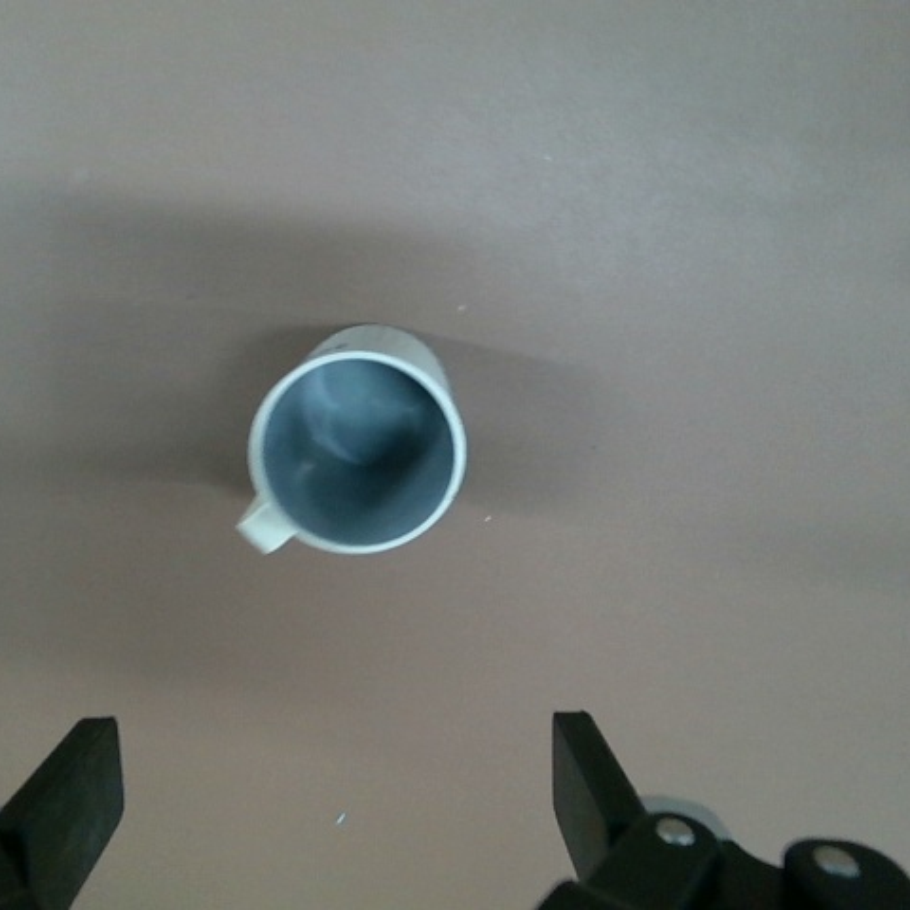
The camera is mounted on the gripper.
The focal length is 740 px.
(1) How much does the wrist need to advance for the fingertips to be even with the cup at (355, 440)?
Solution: about 221 millimeters
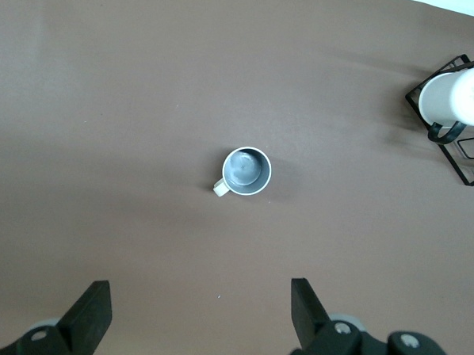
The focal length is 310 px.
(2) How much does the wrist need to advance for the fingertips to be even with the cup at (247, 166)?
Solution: about 441 millimeters
